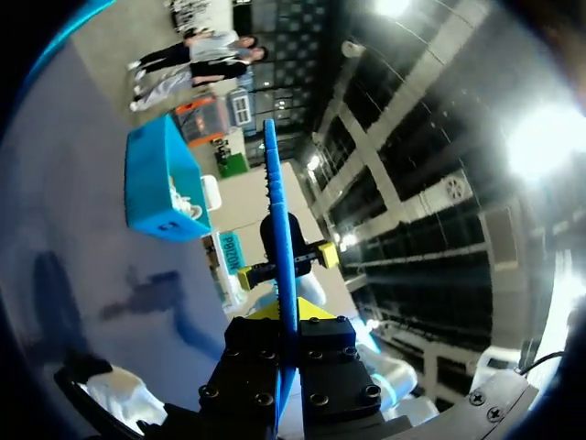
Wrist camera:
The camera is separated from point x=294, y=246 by thirty-one centimetres.
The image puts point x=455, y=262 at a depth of three hundred fifty-six centimetres.
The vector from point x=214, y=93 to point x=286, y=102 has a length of five hundred twenty-five centimetres.
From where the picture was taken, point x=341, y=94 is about five hundred thirty-eight centimetres away.
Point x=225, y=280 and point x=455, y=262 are five hundred nineteen centimetres apart.
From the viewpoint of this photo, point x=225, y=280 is one hundred sixty-three centimetres away.
